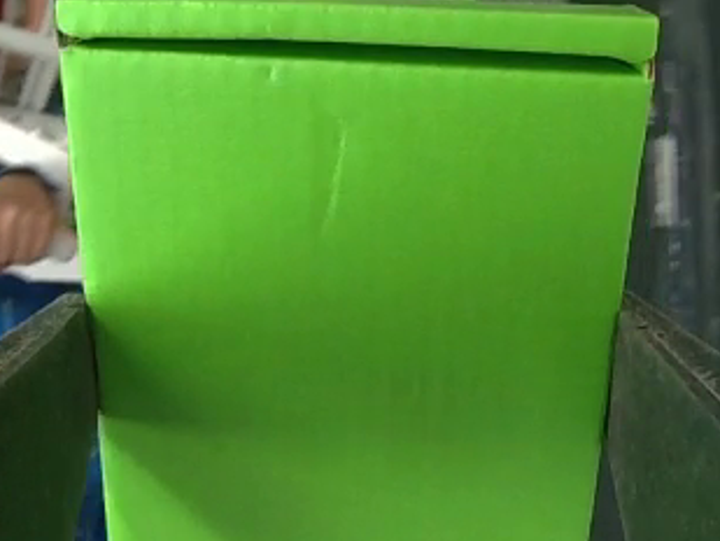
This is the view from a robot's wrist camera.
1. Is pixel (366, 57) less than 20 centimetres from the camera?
yes
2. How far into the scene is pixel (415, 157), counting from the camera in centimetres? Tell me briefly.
12.4 centimetres, roughly.
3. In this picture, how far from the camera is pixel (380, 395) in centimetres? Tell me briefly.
Maybe 14.1 centimetres.
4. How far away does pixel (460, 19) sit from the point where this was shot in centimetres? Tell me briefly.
The depth is 11.6 centimetres.
